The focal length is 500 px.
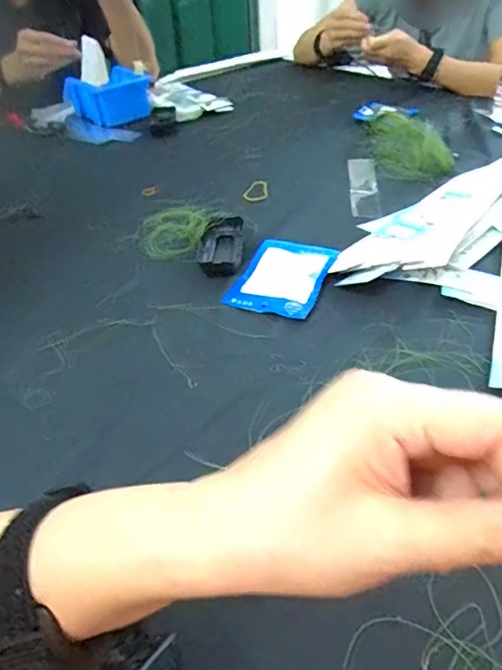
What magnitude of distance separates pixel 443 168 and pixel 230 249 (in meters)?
0.354

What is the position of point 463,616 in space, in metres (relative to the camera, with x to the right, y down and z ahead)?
(0.129, 0.171, 0.301)

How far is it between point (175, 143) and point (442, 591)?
81.8 cm

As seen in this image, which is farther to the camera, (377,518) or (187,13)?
(187,13)

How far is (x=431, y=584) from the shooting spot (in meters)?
0.313

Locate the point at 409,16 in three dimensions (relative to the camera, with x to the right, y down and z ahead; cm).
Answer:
(35.2, -70.7, 109.9)

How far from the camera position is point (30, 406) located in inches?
25.41

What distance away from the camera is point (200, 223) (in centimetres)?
64.2

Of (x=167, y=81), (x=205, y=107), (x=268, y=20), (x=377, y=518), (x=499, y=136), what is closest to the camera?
(x=377, y=518)

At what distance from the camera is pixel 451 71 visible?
3.225 feet

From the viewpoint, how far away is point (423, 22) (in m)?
1.102

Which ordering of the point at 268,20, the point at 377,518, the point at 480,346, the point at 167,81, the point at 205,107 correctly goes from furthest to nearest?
1. the point at 268,20
2. the point at 167,81
3. the point at 205,107
4. the point at 480,346
5. the point at 377,518

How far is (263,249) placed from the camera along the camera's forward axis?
604mm

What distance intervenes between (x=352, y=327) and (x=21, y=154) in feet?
2.137

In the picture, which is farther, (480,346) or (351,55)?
(351,55)

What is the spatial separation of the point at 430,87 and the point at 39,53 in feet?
2.505

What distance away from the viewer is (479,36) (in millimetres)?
1023

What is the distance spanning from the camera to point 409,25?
1103mm

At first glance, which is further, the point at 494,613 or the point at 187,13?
the point at 187,13

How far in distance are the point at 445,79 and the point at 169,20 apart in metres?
1.585

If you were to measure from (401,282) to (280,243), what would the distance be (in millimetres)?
156

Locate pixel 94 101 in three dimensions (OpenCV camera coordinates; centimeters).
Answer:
(-28.2, -42.1, 89.4)

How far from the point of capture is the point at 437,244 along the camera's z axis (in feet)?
1.810
